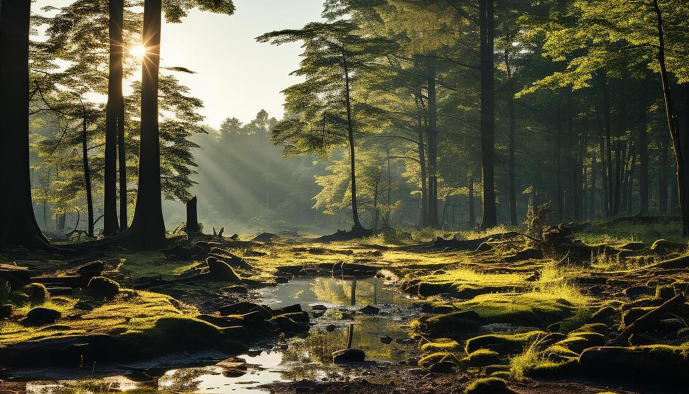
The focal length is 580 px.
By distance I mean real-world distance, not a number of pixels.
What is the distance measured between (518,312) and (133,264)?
9191 millimetres

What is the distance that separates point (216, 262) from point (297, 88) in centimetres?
1884

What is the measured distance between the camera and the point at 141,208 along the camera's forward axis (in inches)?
647

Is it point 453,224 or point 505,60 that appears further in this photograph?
point 453,224

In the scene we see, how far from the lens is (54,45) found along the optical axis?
21.2 metres

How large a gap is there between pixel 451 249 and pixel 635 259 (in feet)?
33.6

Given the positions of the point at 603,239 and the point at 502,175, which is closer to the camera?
the point at 603,239

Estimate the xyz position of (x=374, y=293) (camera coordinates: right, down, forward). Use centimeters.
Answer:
(71, 237, 1412)

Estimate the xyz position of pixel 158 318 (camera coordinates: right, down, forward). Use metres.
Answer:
(-2.63, 1.71, 7.82)

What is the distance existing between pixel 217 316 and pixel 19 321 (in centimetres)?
289

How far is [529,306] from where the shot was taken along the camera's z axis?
979 centimetres

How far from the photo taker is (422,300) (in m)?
12.5

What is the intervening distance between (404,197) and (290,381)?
63.4 meters

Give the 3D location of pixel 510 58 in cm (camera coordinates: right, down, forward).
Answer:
(1188, -989, 4390)

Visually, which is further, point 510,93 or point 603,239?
point 510,93

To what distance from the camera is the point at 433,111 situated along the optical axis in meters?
38.5

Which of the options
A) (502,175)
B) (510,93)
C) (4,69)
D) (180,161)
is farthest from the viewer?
(502,175)

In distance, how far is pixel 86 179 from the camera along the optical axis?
21.5m

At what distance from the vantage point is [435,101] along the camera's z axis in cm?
4152

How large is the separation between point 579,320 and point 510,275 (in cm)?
557

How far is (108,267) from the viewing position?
39.7ft

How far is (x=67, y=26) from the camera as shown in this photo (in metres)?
21.4

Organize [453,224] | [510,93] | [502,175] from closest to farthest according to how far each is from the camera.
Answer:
[510,93], [502,175], [453,224]
